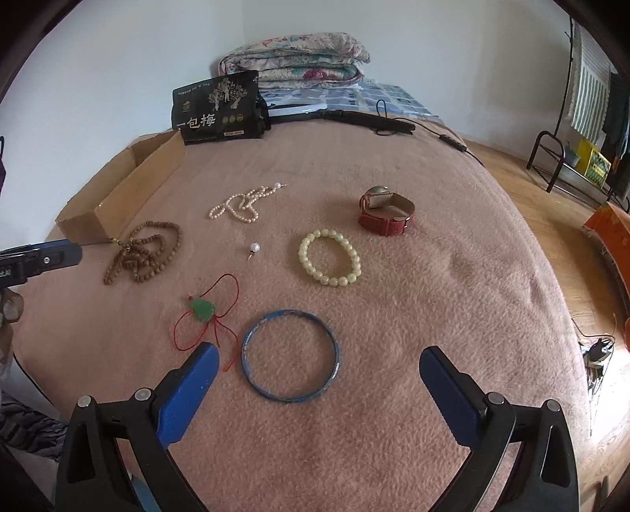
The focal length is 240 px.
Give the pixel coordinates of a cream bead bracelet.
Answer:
(330, 257)

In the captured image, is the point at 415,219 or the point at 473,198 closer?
the point at 415,219

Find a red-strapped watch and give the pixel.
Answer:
[387,217]

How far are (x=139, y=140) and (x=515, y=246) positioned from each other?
3.144ft

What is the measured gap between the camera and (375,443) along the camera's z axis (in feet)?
0.401

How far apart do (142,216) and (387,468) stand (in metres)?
0.399

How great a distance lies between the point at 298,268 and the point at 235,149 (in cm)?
32.3

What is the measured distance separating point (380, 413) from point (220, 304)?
149mm

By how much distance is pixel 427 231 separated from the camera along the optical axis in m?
0.237

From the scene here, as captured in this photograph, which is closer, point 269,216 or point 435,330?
point 435,330

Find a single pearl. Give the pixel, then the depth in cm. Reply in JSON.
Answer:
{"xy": [255, 248], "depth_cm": 22.2}

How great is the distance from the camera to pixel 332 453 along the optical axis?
0.120m

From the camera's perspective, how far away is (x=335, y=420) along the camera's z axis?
13.4cm

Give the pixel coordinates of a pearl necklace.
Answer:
(242, 205)

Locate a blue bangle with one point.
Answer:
(290,355)

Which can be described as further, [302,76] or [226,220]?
[302,76]

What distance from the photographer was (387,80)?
1177mm

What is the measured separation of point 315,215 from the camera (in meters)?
0.255

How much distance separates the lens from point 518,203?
2.831 ft

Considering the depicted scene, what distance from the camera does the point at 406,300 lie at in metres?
0.187

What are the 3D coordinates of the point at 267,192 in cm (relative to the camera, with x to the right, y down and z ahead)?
(-6.1, -10.2, 28.7)

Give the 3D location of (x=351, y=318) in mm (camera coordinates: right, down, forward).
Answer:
(26, 34, 180)

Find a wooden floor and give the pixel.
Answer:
(529, 195)
